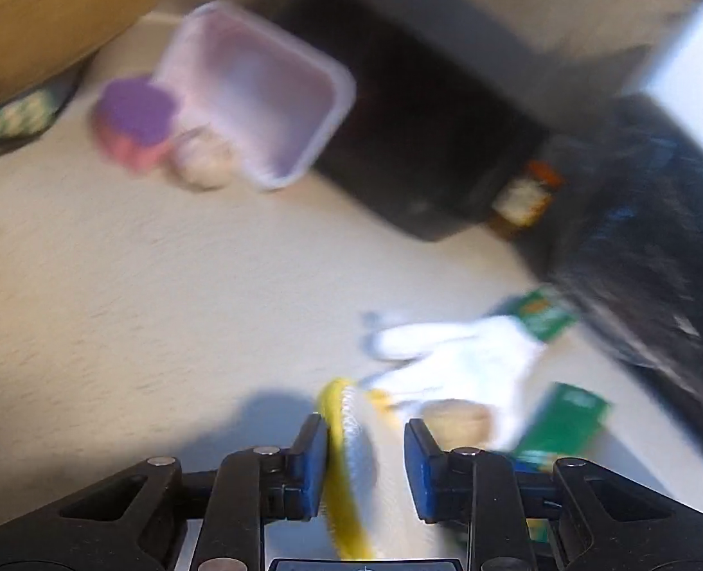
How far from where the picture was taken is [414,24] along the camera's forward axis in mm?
378

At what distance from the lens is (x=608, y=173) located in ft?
1.75

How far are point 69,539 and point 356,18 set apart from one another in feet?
1.45

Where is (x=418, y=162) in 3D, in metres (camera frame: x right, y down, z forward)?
(0.060, -0.112, 0.432)

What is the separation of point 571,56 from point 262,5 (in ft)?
1.53

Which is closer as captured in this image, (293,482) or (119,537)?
(119,537)

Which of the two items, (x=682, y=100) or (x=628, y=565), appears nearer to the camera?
(x=628, y=565)

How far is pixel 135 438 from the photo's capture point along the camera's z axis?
0.19m

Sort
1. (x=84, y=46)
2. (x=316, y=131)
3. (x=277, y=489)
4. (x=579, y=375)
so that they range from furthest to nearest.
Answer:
(x=579, y=375) → (x=316, y=131) → (x=84, y=46) → (x=277, y=489)

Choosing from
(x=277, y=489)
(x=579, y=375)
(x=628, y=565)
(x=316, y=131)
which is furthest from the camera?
(x=579, y=375)

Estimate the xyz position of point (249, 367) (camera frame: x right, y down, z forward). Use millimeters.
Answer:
(-54, 42, 253)

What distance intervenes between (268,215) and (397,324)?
0.13 meters

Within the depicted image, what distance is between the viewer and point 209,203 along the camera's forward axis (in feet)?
1.12

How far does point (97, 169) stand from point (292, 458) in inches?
11.07

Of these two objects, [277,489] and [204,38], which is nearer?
[277,489]

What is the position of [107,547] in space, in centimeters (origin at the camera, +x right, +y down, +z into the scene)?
(-3.8, 3.9, 6.1)

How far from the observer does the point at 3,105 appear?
245mm

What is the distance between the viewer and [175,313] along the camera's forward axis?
0.25 m

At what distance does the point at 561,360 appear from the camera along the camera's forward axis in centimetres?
47.6

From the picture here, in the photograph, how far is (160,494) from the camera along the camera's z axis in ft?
0.26

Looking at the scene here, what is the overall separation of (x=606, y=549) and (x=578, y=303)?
55.0 centimetres

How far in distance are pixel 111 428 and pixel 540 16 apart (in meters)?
0.71

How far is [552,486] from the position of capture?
0.09 m
